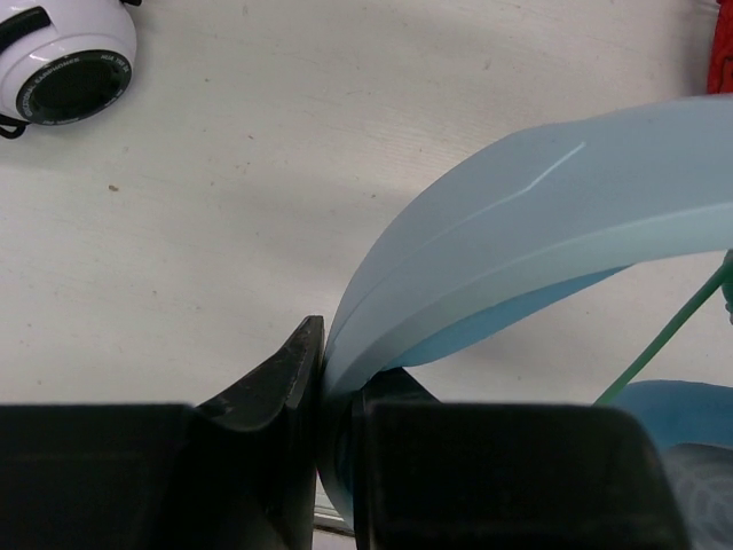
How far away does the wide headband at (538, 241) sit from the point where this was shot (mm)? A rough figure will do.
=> 67 mm
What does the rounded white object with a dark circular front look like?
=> A small camera
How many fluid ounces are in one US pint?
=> One US pint is 16 US fluid ounces.
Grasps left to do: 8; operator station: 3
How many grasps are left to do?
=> There are 8 grasps left to do.
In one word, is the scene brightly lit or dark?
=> Bright
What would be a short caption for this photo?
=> Gripper holding a curved pale blue band
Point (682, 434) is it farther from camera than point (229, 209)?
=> Nope
